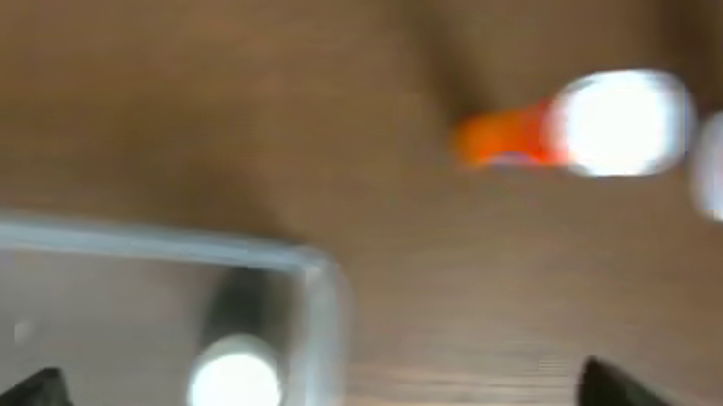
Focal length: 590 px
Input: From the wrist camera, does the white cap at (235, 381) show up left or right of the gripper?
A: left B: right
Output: A
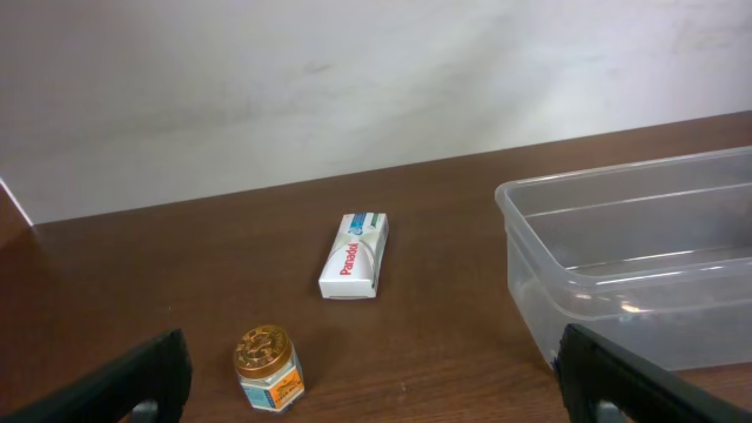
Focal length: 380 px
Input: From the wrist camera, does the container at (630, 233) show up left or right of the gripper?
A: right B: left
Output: A
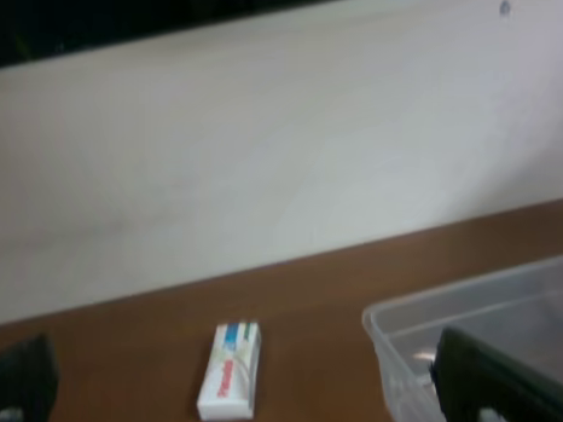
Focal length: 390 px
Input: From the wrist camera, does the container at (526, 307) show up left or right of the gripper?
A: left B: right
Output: B
